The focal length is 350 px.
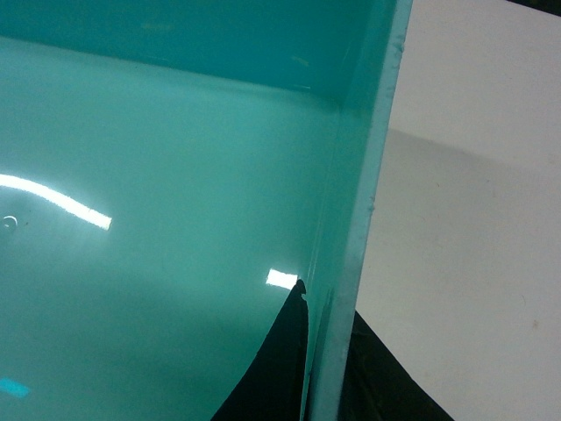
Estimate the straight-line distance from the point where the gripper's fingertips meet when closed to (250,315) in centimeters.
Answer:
6.6

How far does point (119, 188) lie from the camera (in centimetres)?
17.5

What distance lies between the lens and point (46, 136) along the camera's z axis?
182 millimetres

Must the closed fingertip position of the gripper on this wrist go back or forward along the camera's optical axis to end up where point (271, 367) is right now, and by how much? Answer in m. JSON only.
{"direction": "back", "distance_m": 0.033}

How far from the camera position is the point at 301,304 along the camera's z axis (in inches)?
3.39

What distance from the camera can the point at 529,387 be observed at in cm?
15.2

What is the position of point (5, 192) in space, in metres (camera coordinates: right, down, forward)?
(-0.140, -0.013, 0.174)

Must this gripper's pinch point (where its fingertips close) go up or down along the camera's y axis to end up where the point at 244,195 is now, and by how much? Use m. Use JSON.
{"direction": "up", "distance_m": 0.034}

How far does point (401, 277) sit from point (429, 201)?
0.141ft

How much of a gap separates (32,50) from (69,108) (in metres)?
0.045

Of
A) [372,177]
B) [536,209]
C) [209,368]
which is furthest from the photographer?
[536,209]

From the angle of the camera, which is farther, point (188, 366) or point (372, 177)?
point (188, 366)

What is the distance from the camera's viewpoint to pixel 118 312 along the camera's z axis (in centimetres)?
16.0

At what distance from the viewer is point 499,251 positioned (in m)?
0.172

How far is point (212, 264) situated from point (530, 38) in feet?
0.752

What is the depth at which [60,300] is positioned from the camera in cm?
16.3

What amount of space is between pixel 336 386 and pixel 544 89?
220mm

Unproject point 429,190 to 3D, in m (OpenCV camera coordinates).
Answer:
(0.073, -0.014, 0.179)

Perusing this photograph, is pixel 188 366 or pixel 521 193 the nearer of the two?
pixel 188 366

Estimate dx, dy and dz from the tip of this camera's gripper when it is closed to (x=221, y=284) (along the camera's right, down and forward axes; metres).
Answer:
(-0.039, 0.008, 0.060)

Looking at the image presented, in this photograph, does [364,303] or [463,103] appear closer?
[364,303]

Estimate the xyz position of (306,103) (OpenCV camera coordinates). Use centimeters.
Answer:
(1.0, -6.0, 18.5)

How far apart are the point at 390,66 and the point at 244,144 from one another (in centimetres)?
11.5

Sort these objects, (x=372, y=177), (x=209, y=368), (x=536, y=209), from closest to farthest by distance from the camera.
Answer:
(x=372, y=177) → (x=209, y=368) → (x=536, y=209)

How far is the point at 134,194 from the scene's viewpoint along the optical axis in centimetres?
17.4

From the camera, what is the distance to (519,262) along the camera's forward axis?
0.558 ft

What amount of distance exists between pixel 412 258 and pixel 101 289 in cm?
14.8
